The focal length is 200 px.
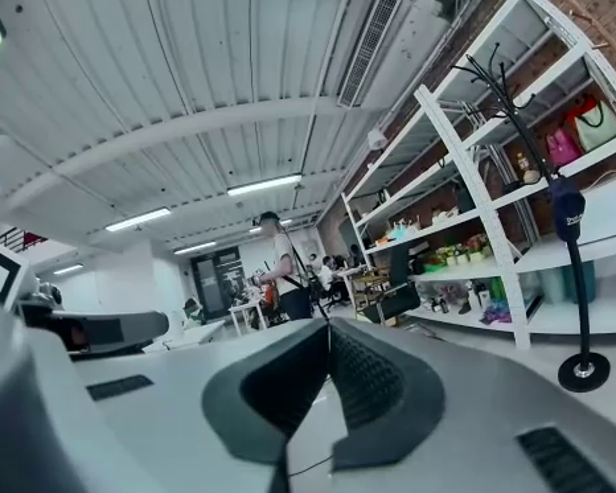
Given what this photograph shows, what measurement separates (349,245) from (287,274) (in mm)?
2690

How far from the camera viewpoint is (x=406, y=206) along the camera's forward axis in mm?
2538

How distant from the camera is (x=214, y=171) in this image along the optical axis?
2865 millimetres

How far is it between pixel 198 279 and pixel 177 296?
2.705 feet

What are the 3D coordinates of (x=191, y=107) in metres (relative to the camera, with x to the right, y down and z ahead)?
(-1.257, -1.392, 1.639)

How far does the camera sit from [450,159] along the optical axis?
3.564 ft

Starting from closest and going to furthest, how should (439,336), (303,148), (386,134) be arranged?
(439,336) → (386,134) → (303,148)

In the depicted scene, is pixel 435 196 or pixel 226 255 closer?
pixel 435 196

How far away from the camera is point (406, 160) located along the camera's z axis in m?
2.054

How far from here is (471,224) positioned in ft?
5.365

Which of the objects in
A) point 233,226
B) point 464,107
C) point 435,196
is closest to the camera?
point 464,107

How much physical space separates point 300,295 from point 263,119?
1879 millimetres

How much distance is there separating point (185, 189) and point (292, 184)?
7.170 ft

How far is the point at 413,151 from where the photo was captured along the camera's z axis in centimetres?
183.5

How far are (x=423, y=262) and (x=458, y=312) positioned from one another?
0.619 m

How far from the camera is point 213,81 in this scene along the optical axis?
144.7 centimetres

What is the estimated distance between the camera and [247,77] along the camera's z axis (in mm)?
1518

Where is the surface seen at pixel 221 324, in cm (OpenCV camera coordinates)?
(-94.5, 86.3, 209.0)

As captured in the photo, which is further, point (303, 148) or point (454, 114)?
point (303, 148)

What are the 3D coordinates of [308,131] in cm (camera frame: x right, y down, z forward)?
(-1.1, -152.0, 238.5)

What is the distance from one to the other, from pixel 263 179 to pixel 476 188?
3.423 meters

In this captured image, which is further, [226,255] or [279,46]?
[226,255]

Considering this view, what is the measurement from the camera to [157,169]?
94.87 inches
